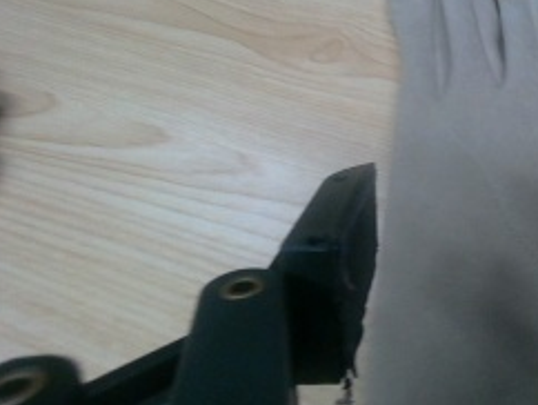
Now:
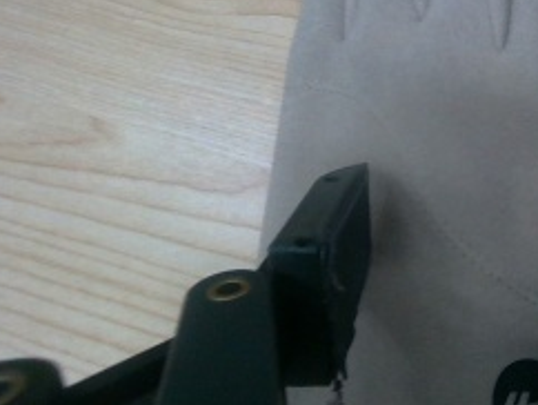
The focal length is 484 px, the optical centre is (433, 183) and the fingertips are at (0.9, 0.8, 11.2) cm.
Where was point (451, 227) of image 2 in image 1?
[530, 240]
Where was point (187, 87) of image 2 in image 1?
[310, 132]
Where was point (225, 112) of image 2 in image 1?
[341, 152]
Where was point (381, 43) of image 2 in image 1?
[469, 103]
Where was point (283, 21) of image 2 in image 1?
[382, 82]
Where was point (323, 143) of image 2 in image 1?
[427, 178]
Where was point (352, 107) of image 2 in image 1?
[450, 150]
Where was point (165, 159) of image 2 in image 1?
[297, 186]
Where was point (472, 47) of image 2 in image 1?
out of view
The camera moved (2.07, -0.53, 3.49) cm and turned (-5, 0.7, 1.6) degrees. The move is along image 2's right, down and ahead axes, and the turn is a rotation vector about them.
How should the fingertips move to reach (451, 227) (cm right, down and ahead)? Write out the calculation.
Match in image 1: (530, 240)
Lens distortion: small
Without the rotation = (530, 240) rotated by (5, -0.7, -1.6) degrees = (524, 195)
Parallax in x = 524 − 451 = 73 px
Pixels from centre = 524 − 433 = 91 px
Depth = (focal length × move right − pixels from centre × move ahead) ÷ parallax = (484 × 2.07 − 91 × 3.49) ÷ 73 = (1001.88 − 317.59) ÷ 73 = 684.29 ÷ 73 = 9.4 cm
Right of the camera = (x − centre x) × depth ÷ focal length = (451 − 433) × 9.4 ÷ 484 = 0.3 cm
Down from the camera = (y − centre y) × depth ÷ focal length = (227 − 183) × 9.4 ÷ 484 = 0.9 cm
From the fingertips = (right, down, depth) − fingertips = (0.3, 0.9, 9.4) − (0.9, 0.8, 11.2) = (-0.6, 0.1, -1.8) cm
If I closed now, would that point be between the fingertips? yes
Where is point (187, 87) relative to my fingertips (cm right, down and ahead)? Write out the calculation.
Match in image 1: (310, 132)
Lens distortion: small
Without the rotation = (310, 132) rotated by (5, -0.7, -1.6) degrees = (300, 92)
Parallax in x = 300 − 187 = 113 px
Pixels from centre = 300 − 433 = -133 px
Depth = (focal length × move right − pixels from centre × move ahead) ÷ parallax = (484 × 2.07 − (-133) × 3.49) ÷ 113 = (1001.88 − (-464.17)) ÷ 113 = 1466.05 ÷ 113 = 13.0 cm
Right of the camera = (x − centre x) × depth ÷ focal length = (187 − 433) × 13.0 ÷ 484 = -6.6 cm
Down from the camera = (y − centre y) × depth ÷ focal length = (87 − 183) × 13.0 ÷ 484 = -2.6 cm
From the fingertips = (right, down, depth) − fingertips = (-6.6, -2.6, 13.0) − (0.9, 0.8, 11.2) = (-7.5, -3.4, 1.8) cm
If I closed now, would that point be between the fingertips? no
